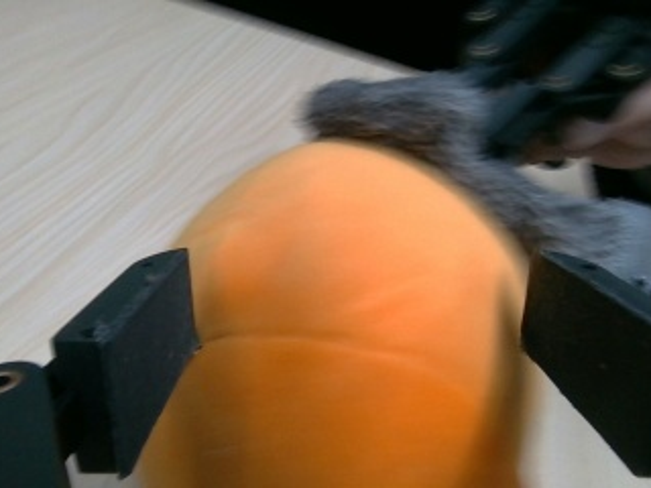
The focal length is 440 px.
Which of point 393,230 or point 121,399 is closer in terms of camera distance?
point 121,399

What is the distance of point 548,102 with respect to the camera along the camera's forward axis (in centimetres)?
15.5

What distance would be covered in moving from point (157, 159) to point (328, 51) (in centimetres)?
25.1

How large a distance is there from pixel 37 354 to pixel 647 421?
0.196 metres

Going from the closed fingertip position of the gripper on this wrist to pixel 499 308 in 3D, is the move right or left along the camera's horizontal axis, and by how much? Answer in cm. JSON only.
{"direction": "right", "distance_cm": 3.3}

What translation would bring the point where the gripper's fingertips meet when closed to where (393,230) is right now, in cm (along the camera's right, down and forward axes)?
(1.0, -1.1, 0.6)

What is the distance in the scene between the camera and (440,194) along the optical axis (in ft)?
0.435

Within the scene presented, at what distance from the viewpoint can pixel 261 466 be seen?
3.76 inches

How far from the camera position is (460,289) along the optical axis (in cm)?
11.4

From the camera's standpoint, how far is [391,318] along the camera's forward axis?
0.357 feet

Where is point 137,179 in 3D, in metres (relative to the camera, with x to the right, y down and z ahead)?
(-0.110, -0.038, 0.257)

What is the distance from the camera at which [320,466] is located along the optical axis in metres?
0.097

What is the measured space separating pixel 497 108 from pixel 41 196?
0.228 meters

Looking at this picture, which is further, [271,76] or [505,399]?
[271,76]

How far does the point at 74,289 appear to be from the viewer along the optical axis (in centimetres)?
19.7

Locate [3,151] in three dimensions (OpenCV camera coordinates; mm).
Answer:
(-188, -54, 252)

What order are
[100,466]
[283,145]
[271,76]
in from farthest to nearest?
1. [271,76]
2. [283,145]
3. [100,466]

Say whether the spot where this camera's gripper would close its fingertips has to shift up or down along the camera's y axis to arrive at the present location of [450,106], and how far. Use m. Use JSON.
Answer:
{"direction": "up", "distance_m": 0.050}

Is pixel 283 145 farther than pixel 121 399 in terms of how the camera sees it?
Yes

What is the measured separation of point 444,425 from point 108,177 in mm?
234

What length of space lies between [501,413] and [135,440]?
7.0 cm

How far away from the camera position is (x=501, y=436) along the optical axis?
0.091 m

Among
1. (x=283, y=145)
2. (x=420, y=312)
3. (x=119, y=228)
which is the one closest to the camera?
(x=420, y=312)

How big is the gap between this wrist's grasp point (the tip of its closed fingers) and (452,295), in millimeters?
25

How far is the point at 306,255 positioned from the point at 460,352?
4.4 centimetres

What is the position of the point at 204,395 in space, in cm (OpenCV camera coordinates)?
(-2.5, 3.2, 9.2)

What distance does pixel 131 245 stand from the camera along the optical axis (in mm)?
222
